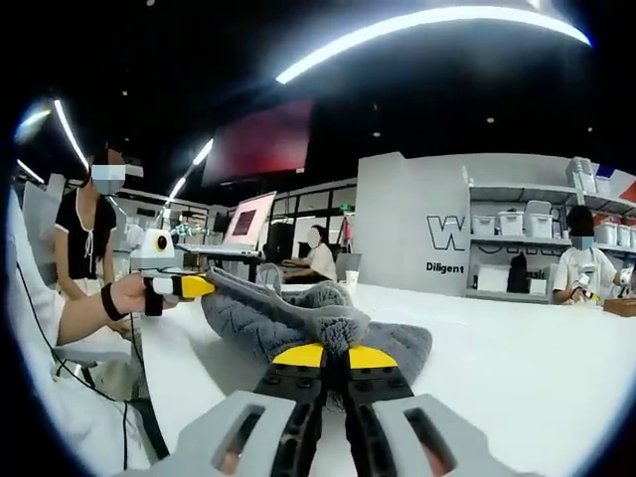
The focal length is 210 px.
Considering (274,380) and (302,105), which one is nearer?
(274,380)

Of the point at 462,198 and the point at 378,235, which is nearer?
the point at 462,198

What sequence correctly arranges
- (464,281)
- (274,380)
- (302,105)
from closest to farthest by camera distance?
(274,380), (302,105), (464,281)

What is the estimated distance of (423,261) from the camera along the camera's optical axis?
8.374 ft

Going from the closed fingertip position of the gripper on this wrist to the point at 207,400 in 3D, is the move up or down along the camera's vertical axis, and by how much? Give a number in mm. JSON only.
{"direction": "down", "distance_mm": 89}

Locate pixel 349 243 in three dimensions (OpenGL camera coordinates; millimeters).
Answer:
(294, 59, -2960)

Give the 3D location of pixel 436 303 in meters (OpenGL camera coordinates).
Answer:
(0.424, -0.217, -0.727)

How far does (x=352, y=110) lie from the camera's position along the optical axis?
2.216 m

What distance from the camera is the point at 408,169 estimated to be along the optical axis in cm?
276.2

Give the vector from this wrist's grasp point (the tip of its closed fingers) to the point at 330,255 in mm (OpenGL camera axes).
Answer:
(11, -30, -2203)

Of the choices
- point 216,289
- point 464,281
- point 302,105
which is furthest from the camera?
point 464,281

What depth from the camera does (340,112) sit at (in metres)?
2.272

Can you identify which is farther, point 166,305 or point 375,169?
point 375,169

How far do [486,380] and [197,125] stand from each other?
12.233ft

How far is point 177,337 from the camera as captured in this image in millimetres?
248

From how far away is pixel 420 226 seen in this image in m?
2.614

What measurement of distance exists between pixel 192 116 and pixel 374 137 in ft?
8.938

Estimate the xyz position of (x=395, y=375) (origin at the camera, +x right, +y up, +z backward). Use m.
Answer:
(0.027, -0.052, -0.072)

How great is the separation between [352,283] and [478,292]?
152.8 cm

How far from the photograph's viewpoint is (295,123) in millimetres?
675

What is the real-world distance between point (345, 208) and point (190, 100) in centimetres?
325.0

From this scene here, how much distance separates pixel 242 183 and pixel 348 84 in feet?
6.346

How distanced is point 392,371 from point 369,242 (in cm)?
292.6

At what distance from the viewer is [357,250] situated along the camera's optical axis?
9.931 feet

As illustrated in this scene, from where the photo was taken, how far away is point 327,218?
4.205 meters

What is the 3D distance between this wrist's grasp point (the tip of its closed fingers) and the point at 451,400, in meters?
0.162

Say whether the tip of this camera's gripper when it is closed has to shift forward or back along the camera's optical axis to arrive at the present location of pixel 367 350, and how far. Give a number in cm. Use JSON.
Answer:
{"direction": "back", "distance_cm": 3.0}
